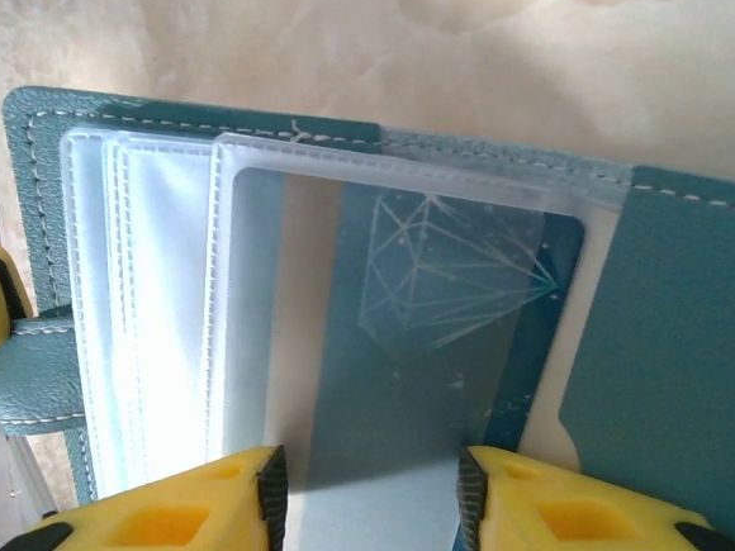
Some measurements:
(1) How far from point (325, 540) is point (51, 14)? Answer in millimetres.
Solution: They're about 290 millimetres apart.
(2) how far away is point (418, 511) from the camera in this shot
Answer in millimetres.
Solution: Close to 97 millimetres.
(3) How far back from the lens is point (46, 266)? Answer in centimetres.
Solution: Estimated at 8.7 centimetres.
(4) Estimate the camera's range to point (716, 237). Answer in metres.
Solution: That's 0.063 metres.
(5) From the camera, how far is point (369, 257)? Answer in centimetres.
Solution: It's 8.4 centimetres away.
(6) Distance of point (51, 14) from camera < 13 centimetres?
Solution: no
